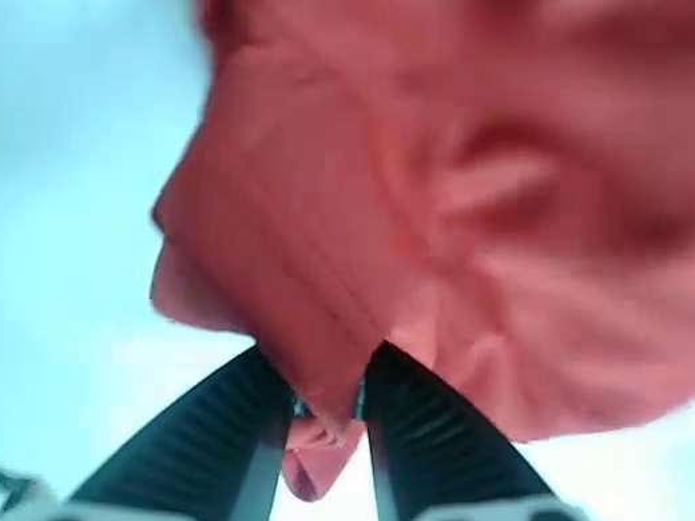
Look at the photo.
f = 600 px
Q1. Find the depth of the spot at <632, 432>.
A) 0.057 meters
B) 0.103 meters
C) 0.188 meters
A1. C)

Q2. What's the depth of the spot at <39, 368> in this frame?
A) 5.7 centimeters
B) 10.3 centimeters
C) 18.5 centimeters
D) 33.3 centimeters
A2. C)

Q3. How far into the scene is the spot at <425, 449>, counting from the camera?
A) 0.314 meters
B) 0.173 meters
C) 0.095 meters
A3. C)

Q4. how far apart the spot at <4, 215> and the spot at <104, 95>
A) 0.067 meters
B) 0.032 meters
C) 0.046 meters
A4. C)

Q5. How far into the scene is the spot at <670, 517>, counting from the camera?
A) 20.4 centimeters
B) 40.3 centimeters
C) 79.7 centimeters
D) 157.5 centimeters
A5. A)

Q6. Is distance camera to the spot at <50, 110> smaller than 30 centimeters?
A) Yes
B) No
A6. A)

